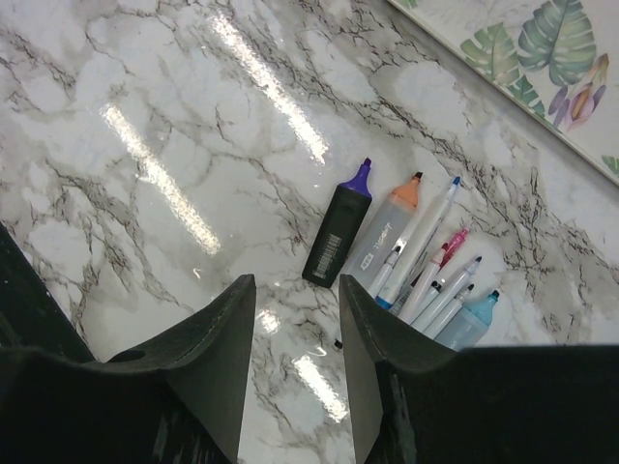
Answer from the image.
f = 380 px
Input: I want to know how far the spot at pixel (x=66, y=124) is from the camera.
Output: Approx. 303 mm
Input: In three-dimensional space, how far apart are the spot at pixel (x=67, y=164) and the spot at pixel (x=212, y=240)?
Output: Approx. 134 mm
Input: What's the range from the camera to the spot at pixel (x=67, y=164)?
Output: Approx. 302 mm
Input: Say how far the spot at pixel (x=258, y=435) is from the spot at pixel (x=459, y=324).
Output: Approx. 174 mm
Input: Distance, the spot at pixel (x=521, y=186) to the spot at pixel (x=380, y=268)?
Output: Approx. 122 mm
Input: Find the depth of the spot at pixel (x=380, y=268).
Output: Approx. 277 mm
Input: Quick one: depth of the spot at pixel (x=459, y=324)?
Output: Approx. 272 mm
